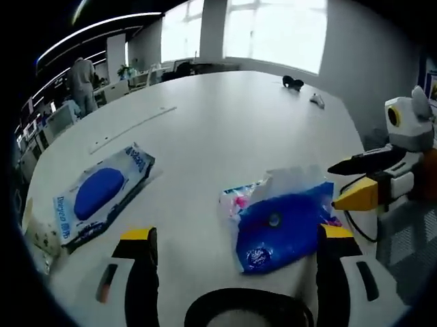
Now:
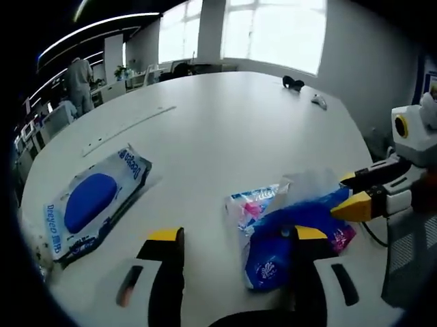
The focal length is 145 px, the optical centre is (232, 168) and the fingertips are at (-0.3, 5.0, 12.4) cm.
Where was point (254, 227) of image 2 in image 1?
[240, 215]
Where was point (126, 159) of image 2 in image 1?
[132, 155]
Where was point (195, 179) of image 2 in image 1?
[193, 173]
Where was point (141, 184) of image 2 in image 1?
[145, 176]
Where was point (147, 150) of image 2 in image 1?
[151, 147]
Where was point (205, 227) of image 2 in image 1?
[200, 216]
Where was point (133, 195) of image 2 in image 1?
[138, 186]
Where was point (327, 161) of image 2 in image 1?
[321, 158]
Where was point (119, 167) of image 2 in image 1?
[125, 162]
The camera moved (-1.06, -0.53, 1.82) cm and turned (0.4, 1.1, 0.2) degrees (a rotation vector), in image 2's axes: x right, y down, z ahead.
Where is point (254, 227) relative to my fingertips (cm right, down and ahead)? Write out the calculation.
Match in image 1: (240, 215)
Lens distortion: too large to triangulate
Depth ≈ 10.2 cm
Right of the camera ≈ 1.7 cm
Down from the camera ≈ 4.5 cm
Offset = (right, down, depth) − fingertips = (1.7, 4.5, 10.2) − (-0.3, 5.0, 12.4) = (2.0, -0.5, -2.2) cm
If I closed now, would that point be between the fingertips? yes
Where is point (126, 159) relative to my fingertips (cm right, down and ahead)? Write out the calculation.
Match in image 1: (132, 155)
Lens distortion: too large to triangulate
Depth ≈ 17.0 cm
Right of the camera ≈ -15.5 cm
Down from the camera ≈ -1.2 cm
Offset = (right, down, depth) − fingertips = (-15.5, -1.2, 17.0) − (-0.3, 5.0, 12.4) = (-15.2, -6.2, 4.6) cm
If I closed now, would that point be between the fingertips? no
